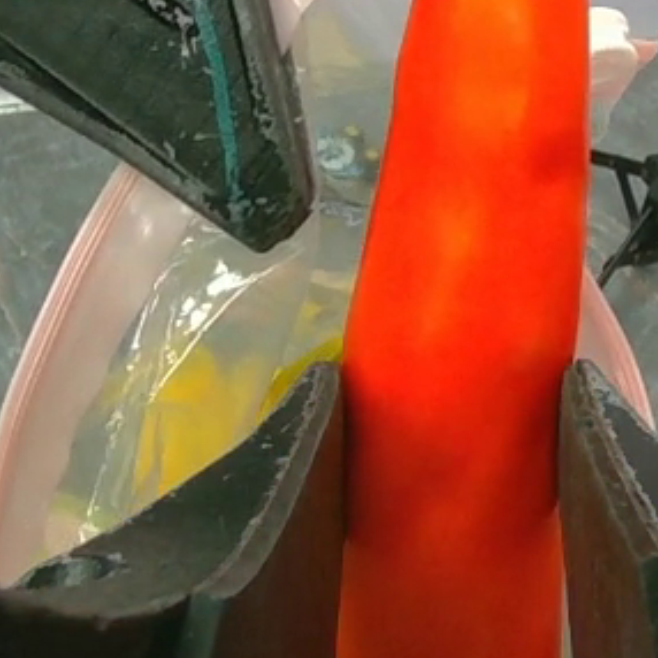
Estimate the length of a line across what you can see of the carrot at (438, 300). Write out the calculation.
Physical span ≈ 3.0 cm
Endpoints: (354, 296), (575, 309)
Span in the image = sqrt((575 - 354)^2 + (309 - 296)^2) = 221 px
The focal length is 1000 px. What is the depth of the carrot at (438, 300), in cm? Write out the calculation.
Distance = focal length * physical span / span in the image = 1000 * 3.0 / 221 = 13.6 cm
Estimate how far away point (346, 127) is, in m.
0.18
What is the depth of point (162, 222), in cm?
16.8
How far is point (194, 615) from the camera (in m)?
0.06
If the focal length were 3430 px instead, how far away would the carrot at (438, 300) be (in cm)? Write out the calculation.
Distance = focal length * physical span / span in the image = 3430 * 3.0 / 221 = 46.6 cm
